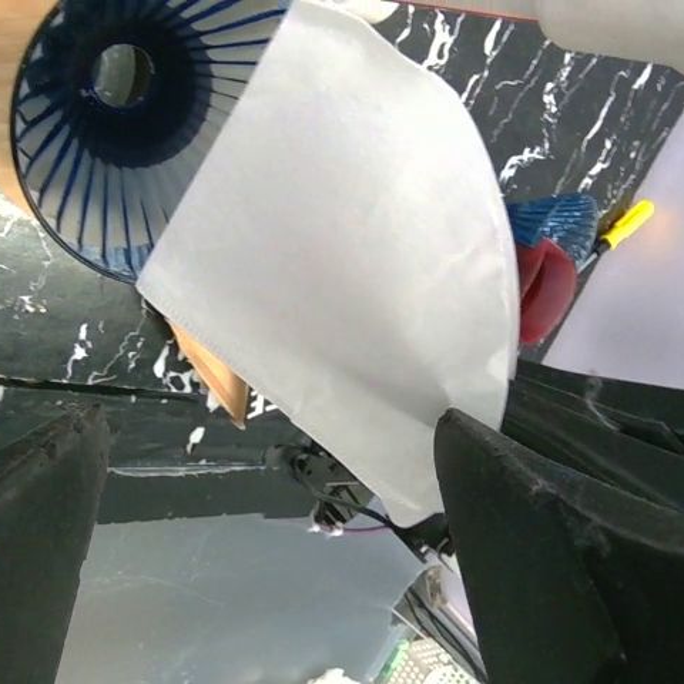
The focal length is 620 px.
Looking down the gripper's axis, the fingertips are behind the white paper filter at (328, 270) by 3 cm.
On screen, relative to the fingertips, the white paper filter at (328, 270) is higher.
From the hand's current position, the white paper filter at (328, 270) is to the right.
